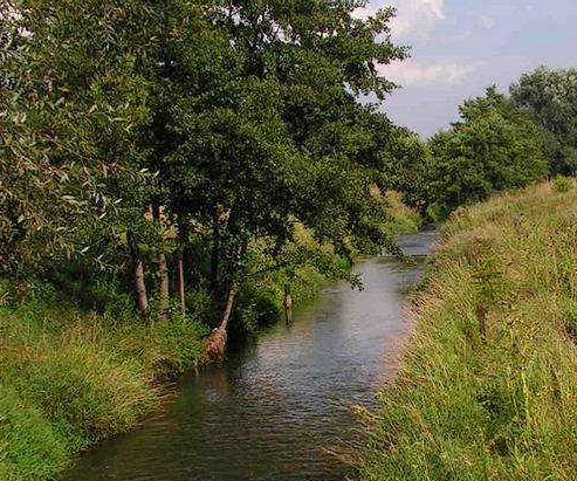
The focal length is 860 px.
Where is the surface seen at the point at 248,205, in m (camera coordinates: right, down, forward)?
(-0.90, -0.79, 20.00)

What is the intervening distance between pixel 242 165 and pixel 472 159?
47046 millimetres

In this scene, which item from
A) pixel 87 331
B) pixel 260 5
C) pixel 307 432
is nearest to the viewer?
pixel 307 432

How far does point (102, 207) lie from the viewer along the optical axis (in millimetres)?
6186

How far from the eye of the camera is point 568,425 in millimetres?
6824

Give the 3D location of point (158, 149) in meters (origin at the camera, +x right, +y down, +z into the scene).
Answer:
(-2.78, -1.94, 19.03)

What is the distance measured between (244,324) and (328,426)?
10.6 m

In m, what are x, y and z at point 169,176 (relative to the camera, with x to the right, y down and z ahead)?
(-2.57, -1.37, 19.07)

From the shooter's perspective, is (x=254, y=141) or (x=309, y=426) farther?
(x=254, y=141)

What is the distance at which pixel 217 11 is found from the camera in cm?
2048

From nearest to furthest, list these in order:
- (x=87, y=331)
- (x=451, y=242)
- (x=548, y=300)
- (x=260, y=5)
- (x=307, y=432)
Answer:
(x=548, y=300), (x=307, y=432), (x=87, y=331), (x=260, y=5), (x=451, y=242)

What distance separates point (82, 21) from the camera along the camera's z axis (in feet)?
22.2

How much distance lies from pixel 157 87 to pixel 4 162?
13287mm

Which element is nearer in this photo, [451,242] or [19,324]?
[19,324]

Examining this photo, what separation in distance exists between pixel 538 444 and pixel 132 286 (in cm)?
1609

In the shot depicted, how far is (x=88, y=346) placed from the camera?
52.4ft

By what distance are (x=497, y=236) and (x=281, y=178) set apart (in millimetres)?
4787

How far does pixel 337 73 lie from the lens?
21.3m

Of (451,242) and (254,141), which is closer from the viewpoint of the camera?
(254,141)

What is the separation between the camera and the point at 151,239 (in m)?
18.6

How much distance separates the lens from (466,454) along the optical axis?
7002 millimetres

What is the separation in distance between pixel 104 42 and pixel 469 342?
19.8 feet

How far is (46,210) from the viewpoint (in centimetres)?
550
